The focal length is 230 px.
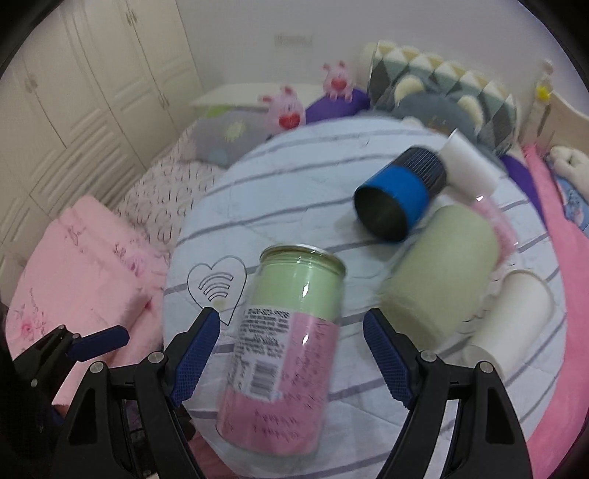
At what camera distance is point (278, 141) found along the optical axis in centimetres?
31.5

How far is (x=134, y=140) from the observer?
118.2 cm

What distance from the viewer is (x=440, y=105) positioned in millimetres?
525

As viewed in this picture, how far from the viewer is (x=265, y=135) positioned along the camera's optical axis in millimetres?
828

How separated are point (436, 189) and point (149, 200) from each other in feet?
3.739

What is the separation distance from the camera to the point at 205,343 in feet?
0.311

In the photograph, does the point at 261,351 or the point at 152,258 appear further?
the point at 152,258

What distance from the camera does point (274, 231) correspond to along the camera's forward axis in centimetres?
22.6

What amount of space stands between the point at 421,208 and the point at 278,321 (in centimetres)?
15.0

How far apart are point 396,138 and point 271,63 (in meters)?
1.245

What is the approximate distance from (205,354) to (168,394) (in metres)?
0.036

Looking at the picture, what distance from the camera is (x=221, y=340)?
0.175m

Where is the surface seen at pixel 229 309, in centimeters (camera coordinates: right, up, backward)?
(-5.3, -4.9, -18.8)

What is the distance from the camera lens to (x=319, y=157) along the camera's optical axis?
0.919ft

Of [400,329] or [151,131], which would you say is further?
[151,131]

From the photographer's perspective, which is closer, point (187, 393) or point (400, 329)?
point (187, 393)

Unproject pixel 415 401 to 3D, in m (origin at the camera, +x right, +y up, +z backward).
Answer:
(0.040, -0.048, -0.053)
